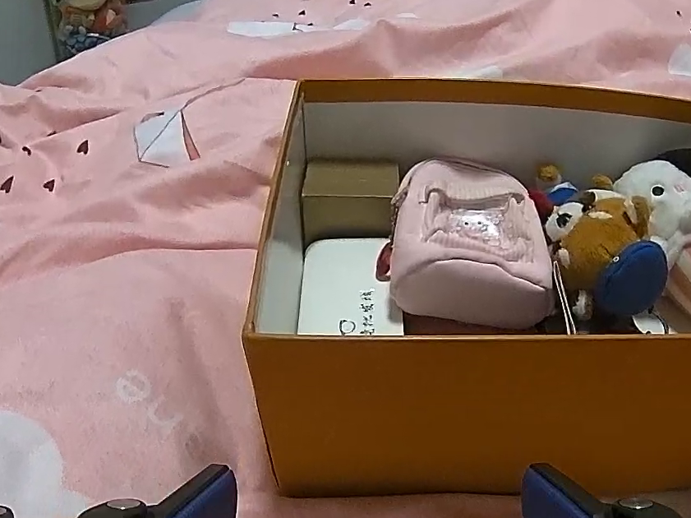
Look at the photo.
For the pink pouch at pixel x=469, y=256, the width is 9 cm.
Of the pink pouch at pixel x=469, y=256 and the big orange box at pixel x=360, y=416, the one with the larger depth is the pink pouch.
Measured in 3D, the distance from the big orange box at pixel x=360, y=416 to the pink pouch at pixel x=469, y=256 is 11 cm.
